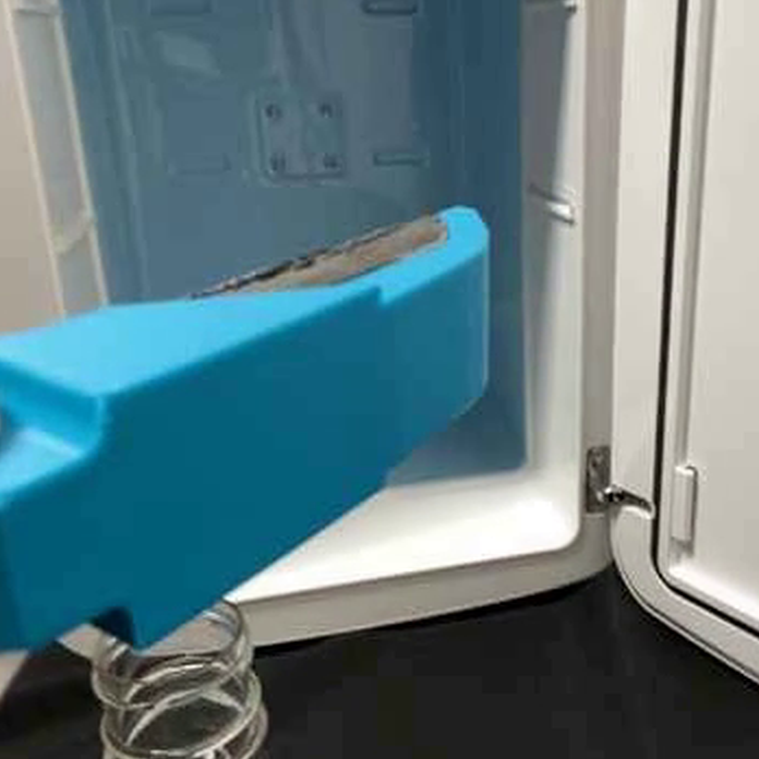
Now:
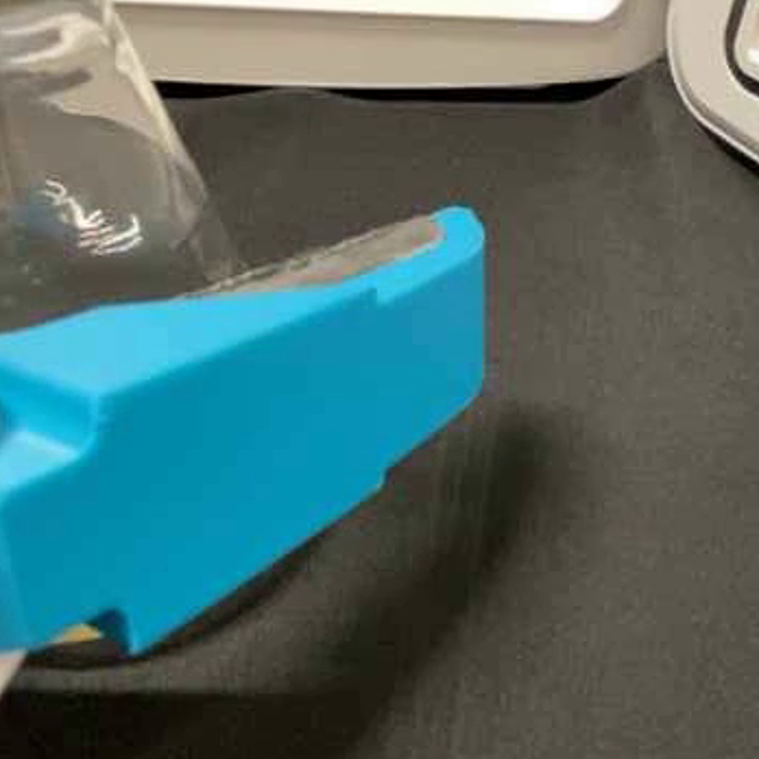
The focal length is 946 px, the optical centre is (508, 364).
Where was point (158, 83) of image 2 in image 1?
[252, 643]
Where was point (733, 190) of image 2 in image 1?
[678, 673]
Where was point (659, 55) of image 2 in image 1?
[611, 562]
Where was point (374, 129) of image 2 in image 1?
[409, 657]
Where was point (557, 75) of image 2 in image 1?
[540, 586]
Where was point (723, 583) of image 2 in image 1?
out of view
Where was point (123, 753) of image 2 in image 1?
out of view
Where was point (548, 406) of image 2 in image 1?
out of view
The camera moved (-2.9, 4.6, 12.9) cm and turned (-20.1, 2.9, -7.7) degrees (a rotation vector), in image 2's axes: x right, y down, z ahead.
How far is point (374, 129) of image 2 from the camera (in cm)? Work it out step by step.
Match in image 1: (409, 657)
Lens distortion: small
Without the rotation = (409, 657) rotated by (20.1, -2.9, 7.7) degrees = (350, 300)
Shift in y = 300 - 129 = 171 px
Pixels from centre = 300 - 364 = -64 px
Depth = (focal length × move down - pixels from centre × move ahead) / shift = (946 × 4.6 - (-64) × 12.9) / 171 = (4351.6 - (-825.6)) / 171 = 5177.2 / 171 = 30.3 cm
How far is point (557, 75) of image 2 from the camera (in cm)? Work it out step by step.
Match in image 1: (540, 586)
Lens distortion: small
Without the rotation = (540, 586) rotated by (20.1, -2.9, 7.7) degrees = (484, 250)
Shift in y = 250 - 75 = 175 px
Pixels from centre = 250 - 364 = -114 px
Depth = (focal length × move down - pixels from centre × move ahead) / shift = (946 × 4.6 - (-114) × 12.9) / 175 = (4351.6 - (-1470.6)) / 175 = 5822.2 / 175 = 33.3 cm
